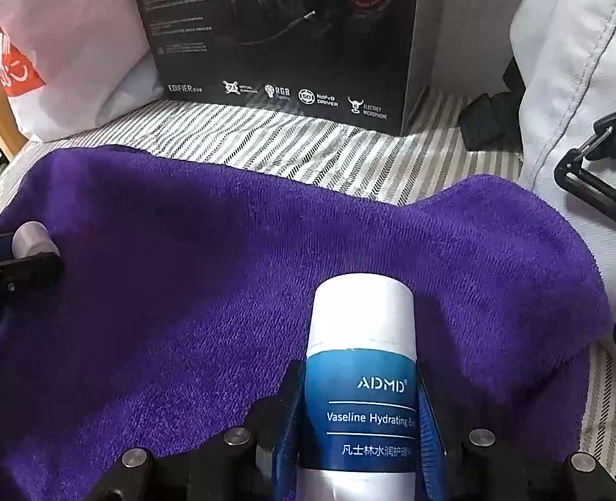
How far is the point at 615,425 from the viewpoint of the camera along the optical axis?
92mm

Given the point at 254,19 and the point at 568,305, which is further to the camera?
the point at 254,19

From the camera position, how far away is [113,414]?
12.2cm

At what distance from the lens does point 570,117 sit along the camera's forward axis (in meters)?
0.087

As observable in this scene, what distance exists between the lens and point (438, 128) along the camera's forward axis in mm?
215

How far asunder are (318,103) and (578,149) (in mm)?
169

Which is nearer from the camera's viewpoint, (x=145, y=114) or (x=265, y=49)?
(x=265, y=49)

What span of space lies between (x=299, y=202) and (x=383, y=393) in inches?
3.11

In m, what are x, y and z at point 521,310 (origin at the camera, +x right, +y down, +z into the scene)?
(0.075, 0.020, 0.103)

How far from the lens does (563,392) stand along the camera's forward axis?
0.082 metres

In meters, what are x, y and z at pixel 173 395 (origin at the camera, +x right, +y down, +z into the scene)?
(-0.057, 0.057, 0.125)

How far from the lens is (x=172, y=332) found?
14.1 cm

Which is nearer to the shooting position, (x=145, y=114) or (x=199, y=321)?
(x=199, y=321)

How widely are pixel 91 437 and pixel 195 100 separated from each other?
0.822 ft

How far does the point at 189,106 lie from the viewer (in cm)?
26.5

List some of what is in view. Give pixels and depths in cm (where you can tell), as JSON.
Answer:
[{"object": "towel", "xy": [185, 306], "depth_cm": 14.7}, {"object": "grey cylinder", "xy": [33, 239]}]

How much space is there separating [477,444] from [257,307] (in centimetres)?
10.1

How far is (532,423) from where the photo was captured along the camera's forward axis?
86 mm
